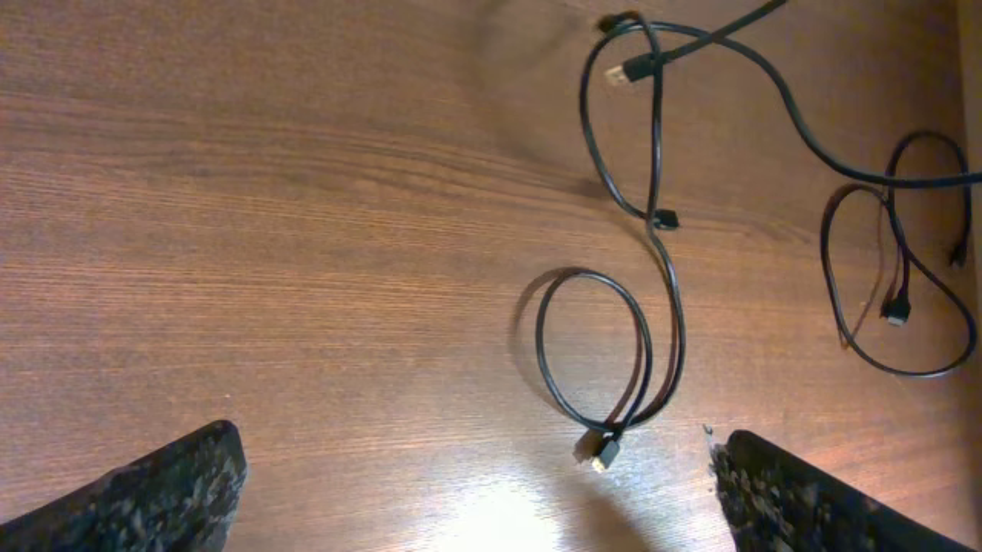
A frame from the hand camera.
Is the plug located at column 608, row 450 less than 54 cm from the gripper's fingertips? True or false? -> True
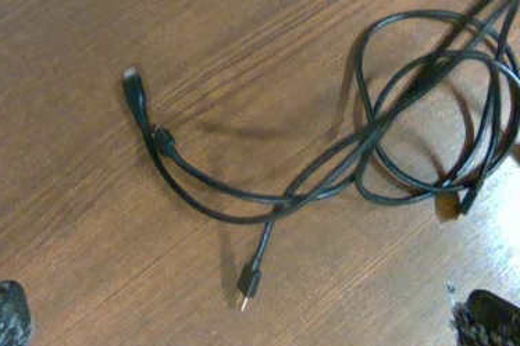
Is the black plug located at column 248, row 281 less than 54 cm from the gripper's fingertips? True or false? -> True
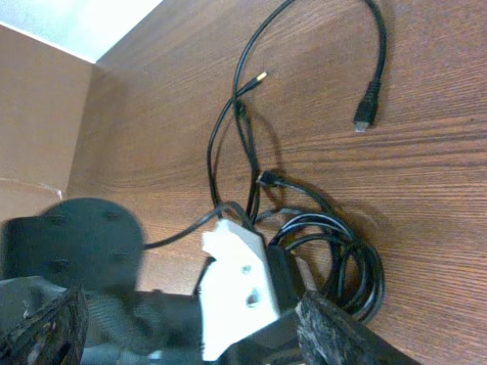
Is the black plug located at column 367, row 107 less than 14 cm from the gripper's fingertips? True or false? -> False
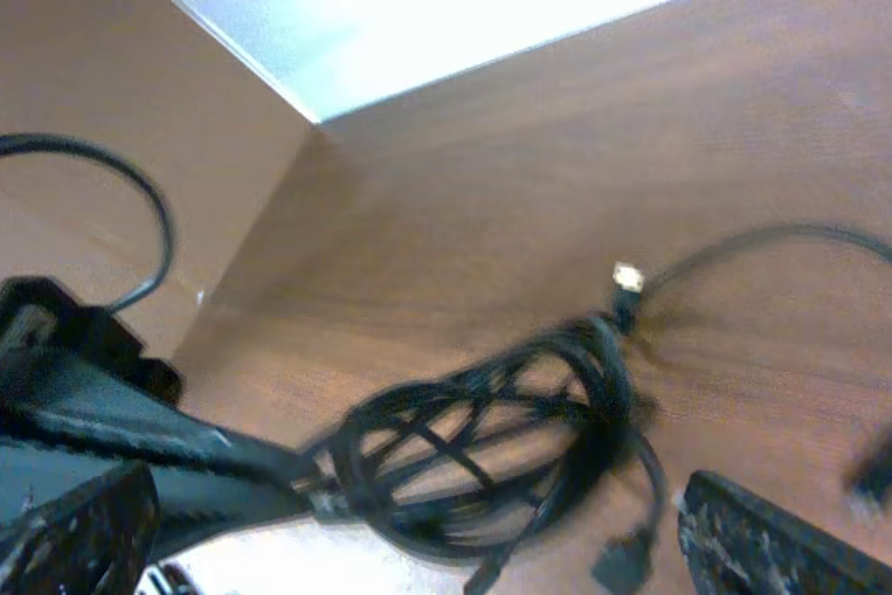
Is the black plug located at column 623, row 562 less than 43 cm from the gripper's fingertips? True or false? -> True
